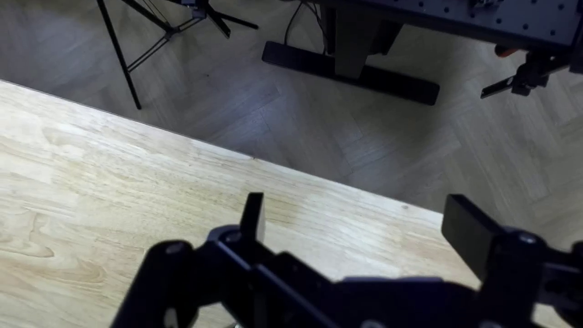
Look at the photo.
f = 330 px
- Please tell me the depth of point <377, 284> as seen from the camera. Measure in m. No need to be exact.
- It's about 0.1 m away.
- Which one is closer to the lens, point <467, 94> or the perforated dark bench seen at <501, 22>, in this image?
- Going with the perforated dark bench seen at <501, 22>.
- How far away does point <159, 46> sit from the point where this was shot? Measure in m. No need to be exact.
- Around 1.3 m.
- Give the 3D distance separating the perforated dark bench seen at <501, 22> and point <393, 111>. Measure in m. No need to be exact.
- About 0.8 m, straight-line.
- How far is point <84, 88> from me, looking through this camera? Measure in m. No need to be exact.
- Looks like 1.4 m.
